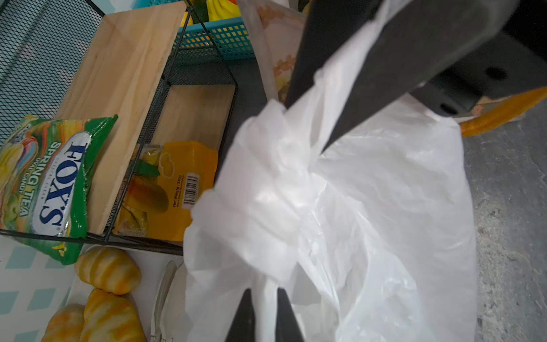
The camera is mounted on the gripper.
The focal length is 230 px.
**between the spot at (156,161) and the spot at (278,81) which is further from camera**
The spot at (156,161)

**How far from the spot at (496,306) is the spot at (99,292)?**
About 52.6 centimeters

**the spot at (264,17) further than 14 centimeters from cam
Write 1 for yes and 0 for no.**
1

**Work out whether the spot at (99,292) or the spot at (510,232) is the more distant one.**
The spot at (99,292)

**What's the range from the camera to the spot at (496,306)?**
About 25.3 centimeters

